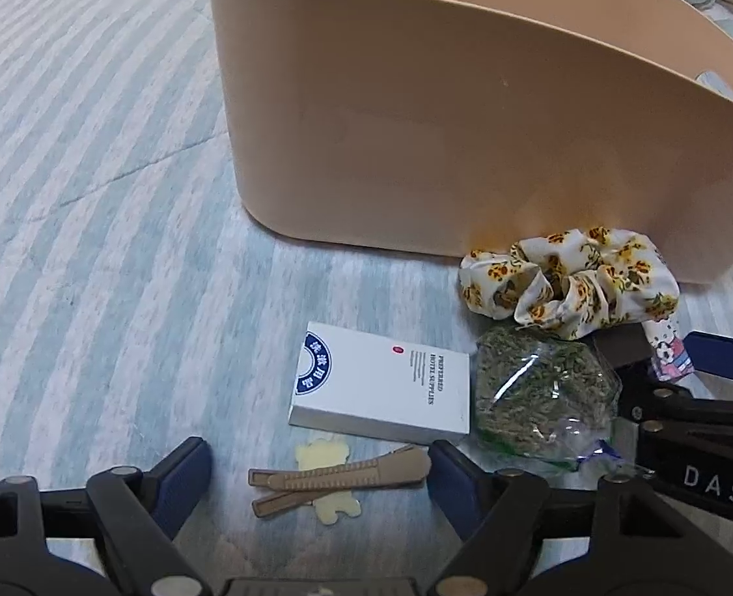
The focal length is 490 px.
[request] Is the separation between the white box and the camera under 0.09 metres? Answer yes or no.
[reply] No
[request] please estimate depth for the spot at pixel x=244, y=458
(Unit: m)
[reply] 0.15
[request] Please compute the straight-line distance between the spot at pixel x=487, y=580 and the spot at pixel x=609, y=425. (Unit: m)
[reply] 0.11
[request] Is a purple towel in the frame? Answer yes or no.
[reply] No
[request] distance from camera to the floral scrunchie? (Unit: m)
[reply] 0.15
